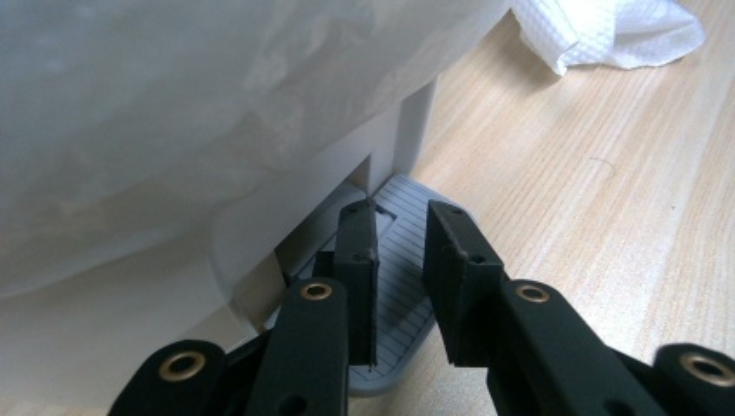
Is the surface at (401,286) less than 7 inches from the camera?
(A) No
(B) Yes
(B) Yes
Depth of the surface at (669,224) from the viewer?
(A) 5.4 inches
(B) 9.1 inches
(A) 5.4 inches
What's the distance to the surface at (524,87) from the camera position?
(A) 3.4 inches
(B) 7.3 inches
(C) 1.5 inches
(B) 7.3 inches
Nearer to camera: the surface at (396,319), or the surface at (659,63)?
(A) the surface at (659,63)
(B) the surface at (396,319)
(B) the surface at (396,319)
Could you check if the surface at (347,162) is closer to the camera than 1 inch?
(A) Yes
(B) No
(B) No
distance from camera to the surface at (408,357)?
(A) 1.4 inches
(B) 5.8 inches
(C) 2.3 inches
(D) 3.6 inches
(D) 3.6 inches
